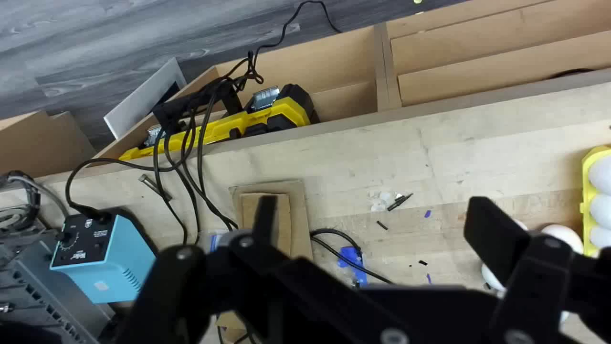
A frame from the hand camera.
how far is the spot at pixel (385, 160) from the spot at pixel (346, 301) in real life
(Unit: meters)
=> around 0.393 meters
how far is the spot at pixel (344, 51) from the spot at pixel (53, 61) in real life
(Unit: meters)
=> around 1.276 meters
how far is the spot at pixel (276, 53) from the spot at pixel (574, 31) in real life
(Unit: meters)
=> around 0.863 meters
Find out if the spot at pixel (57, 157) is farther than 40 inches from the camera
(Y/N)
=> Y
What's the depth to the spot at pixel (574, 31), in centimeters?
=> around 90.5 centimeters
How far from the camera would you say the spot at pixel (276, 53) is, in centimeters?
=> around 122.7 centimeters
